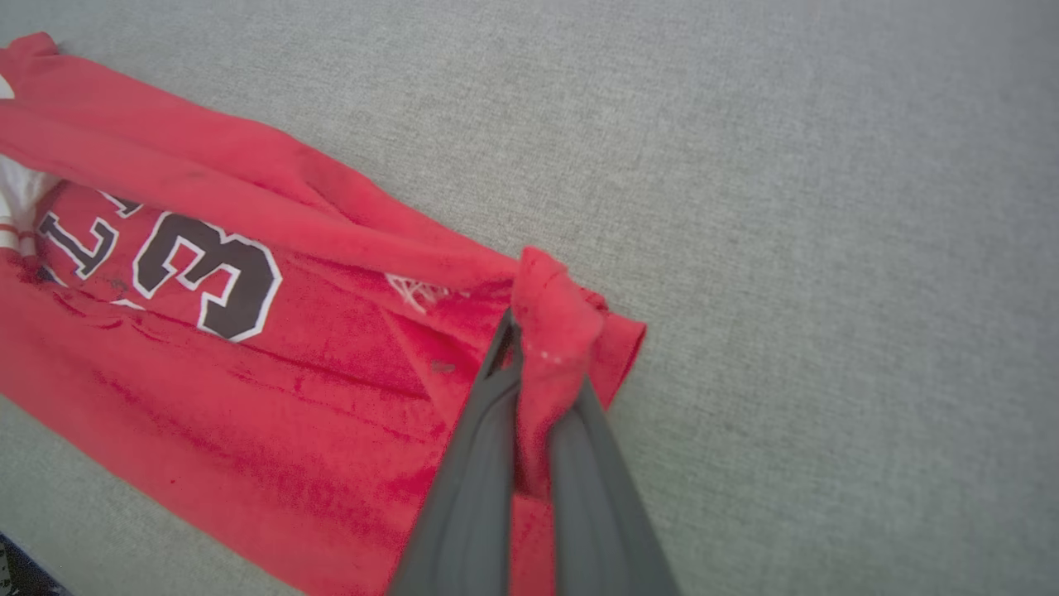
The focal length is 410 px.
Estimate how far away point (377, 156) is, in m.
0.188
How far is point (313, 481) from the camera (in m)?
0.140
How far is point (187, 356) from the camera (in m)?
0.159
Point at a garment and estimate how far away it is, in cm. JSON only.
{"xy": [251, 313], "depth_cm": 16.1}
